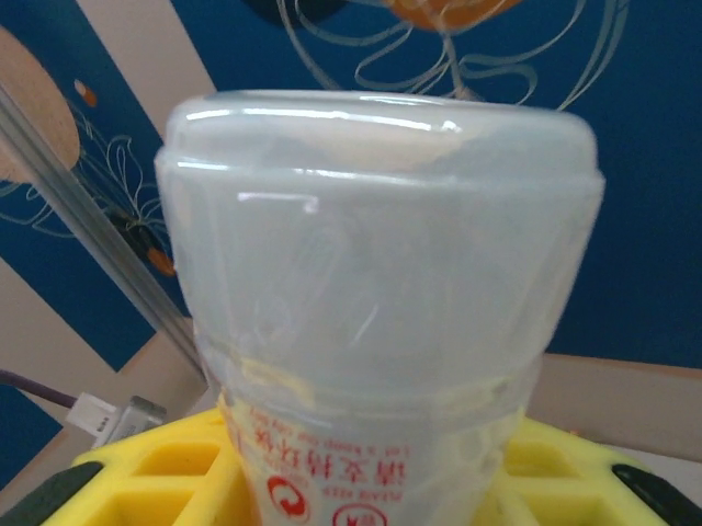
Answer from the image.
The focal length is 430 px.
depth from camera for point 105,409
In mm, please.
269
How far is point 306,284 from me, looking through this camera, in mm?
54
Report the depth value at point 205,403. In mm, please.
806
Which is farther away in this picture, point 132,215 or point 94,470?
point 132,215
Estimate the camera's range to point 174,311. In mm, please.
812
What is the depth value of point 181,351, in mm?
852
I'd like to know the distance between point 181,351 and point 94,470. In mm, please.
856
